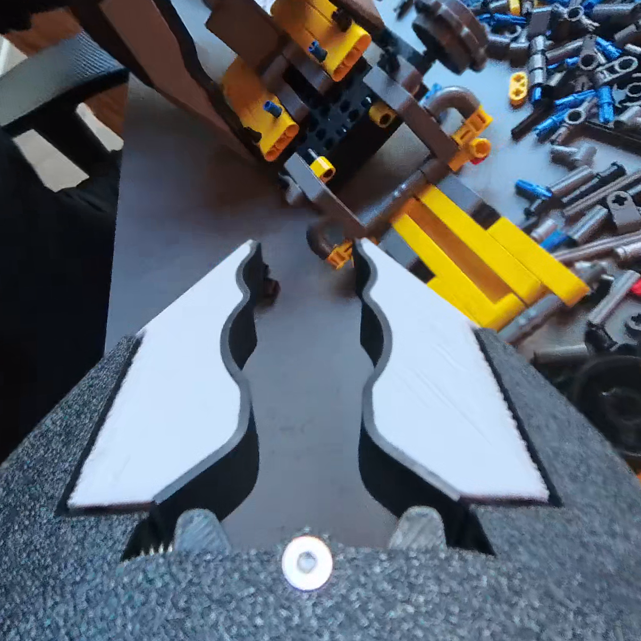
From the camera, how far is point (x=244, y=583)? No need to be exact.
about 5 cm
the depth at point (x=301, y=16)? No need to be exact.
about 20 cm
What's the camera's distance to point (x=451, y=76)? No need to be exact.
about 21 cm
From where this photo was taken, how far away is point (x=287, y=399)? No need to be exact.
about 20 cm
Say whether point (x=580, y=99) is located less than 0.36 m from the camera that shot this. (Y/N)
Y
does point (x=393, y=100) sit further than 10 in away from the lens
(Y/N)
N
